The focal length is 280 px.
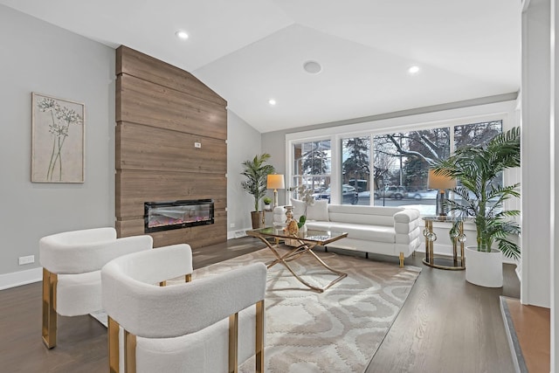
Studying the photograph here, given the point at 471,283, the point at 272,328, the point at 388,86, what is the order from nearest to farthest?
the point at 272,328, the point at 471,283, the point at 388,86

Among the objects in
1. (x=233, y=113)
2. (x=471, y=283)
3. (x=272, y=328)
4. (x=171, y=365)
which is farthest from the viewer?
(x=233, y=113)

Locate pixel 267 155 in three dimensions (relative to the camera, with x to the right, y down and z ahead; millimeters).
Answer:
(-265, -686, 6281)

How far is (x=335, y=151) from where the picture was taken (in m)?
5.70

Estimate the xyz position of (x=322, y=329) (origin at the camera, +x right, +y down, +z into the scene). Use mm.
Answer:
(334, 1107, 2162)

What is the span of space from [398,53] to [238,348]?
12.5 ft

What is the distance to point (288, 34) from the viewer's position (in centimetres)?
374

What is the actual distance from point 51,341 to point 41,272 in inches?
78.0

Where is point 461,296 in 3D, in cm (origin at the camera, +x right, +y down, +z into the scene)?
(181, 109, 278)

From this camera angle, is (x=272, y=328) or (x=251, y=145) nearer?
(x=272, y=328)

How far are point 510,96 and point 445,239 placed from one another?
2.25m

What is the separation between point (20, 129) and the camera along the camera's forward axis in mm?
3248

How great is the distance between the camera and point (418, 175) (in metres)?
4.82

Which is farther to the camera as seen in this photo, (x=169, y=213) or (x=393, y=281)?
(x=169, y=213)

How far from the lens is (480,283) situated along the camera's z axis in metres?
3.07

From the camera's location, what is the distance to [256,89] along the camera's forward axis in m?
5.12

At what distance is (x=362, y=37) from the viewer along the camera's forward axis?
3393mm

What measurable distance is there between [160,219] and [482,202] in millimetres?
4468

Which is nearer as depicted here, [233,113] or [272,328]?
[272,328]

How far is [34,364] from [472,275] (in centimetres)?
397

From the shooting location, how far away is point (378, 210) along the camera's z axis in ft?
15.0

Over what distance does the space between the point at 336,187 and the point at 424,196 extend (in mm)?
1597

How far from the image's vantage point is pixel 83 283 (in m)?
1.93
